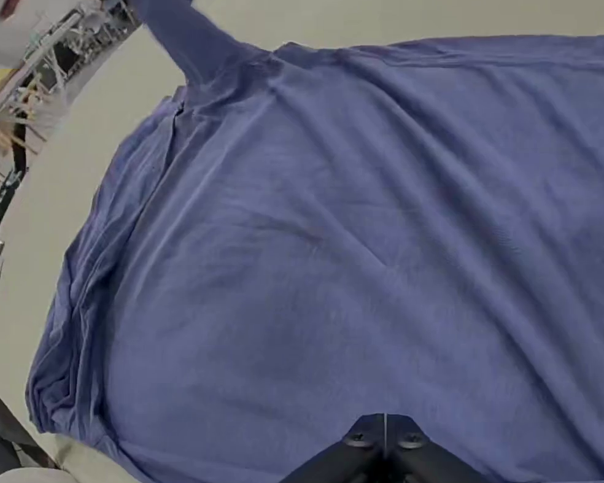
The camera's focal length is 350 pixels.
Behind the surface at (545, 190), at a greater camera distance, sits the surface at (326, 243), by 2 in.
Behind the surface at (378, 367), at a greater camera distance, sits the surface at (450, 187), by 1 in.
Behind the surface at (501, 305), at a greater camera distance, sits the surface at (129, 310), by 5 in.
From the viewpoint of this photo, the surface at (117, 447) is 8 in away.
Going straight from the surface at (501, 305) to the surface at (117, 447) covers 11 in.
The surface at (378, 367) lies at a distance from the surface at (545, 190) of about 6 in.
